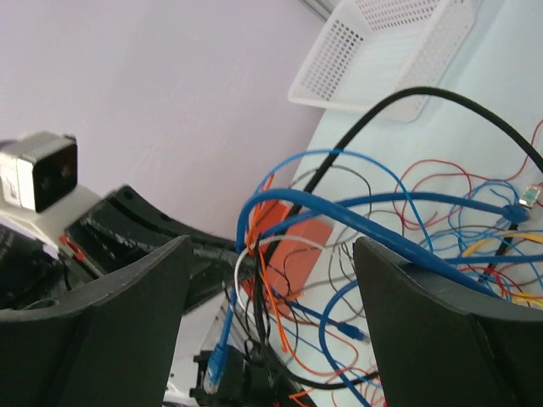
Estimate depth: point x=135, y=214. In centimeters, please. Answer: 23.7
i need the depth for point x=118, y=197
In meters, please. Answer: 0.238
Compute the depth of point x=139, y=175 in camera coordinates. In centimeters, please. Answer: 69.9
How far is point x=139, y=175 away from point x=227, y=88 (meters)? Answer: 0.272
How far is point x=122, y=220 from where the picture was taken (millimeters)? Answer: 230
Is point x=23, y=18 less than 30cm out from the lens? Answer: No
